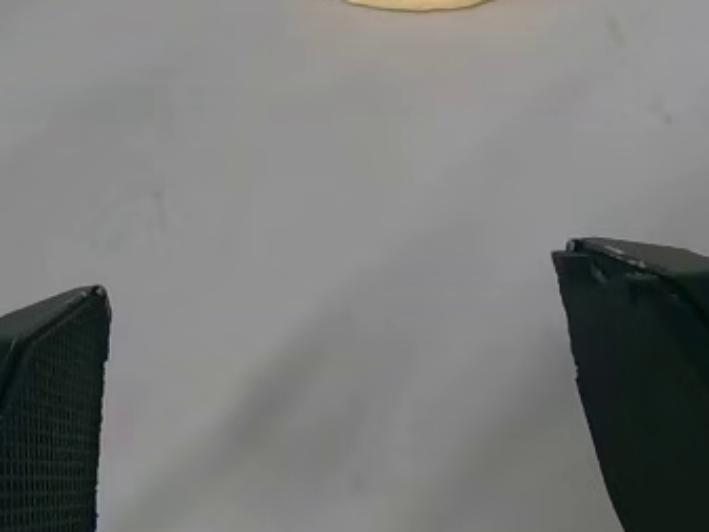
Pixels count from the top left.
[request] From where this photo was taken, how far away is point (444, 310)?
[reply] About 0.187 meters
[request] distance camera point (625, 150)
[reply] About 0.204 meters
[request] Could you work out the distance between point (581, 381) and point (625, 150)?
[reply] About 0.117 meters
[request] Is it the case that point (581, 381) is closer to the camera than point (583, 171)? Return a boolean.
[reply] True
